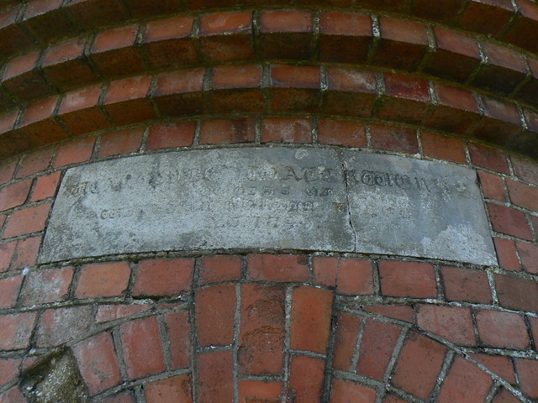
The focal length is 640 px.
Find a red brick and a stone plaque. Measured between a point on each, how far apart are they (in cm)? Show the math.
Red brick: at (261, 330), depth ≈ 115.6 cm
Stone plaque: at (268, 204), depth ≈ 128.1 cm
Difference in the image plane ≈ 22.8 cm
Depth difference = 128.1 - 115.6 = 12.5 cm
Distance = sqrt(difference in the image plane^2 + depth difference^2) = sqrt(22.8^2 + 12.5^2) = 26.0 cm
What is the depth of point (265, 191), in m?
1.298
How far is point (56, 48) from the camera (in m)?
1.475
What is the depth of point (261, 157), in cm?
134.1
